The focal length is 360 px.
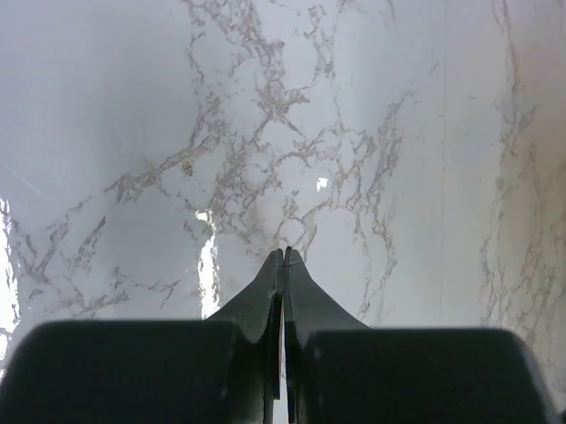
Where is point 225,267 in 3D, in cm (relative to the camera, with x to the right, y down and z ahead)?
(-3.1, 3.1, 19.7)

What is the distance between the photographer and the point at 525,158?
0.341m

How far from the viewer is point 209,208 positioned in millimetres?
190

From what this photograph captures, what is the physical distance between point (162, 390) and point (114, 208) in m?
0.148

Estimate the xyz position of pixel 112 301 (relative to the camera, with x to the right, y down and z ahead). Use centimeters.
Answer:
(-8.1, 4.2, 17.0)

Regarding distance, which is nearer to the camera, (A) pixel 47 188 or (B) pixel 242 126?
(A) pixel 47 188

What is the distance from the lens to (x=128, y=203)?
17.0 cm

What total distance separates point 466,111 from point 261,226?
0.205 metres

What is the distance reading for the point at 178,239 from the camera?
18.3 centimetres

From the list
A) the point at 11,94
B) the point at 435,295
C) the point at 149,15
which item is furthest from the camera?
the point at 435,295

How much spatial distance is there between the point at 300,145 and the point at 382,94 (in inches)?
2.98

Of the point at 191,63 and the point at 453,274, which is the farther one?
the point at 453,274

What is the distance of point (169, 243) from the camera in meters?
0.181

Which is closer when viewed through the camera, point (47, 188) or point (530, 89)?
point (47, 188)

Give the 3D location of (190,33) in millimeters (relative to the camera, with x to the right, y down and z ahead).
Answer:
(-46, -89, 178)

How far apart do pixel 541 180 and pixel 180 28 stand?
0.369m

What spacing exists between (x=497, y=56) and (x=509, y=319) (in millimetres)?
249

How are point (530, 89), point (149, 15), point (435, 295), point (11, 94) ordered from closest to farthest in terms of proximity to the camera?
1. point (11, 94)
2. point (149, 15)
3. point (435, 295)
4. point (530, 89)

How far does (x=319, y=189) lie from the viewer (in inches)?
8.79

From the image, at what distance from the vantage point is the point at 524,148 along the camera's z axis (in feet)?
1.111

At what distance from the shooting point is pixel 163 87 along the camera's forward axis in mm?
174

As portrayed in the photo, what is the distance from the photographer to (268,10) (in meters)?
0.198

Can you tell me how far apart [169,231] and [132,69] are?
0.078 meters
